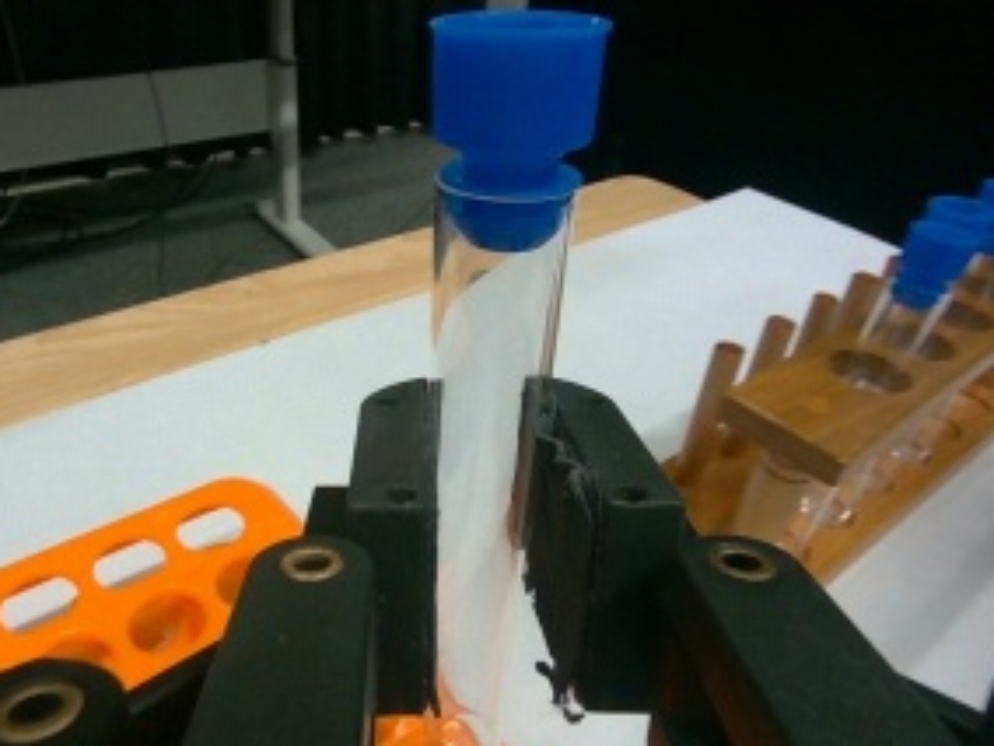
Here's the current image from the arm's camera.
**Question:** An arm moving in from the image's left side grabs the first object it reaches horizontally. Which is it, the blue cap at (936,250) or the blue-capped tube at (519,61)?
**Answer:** the blue-capped tube

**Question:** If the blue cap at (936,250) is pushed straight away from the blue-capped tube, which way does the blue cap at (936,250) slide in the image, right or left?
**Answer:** right

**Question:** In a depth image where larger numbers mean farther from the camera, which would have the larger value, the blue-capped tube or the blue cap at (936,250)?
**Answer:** the blue cap

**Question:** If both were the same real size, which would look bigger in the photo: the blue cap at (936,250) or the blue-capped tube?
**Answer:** the blue-capped tube

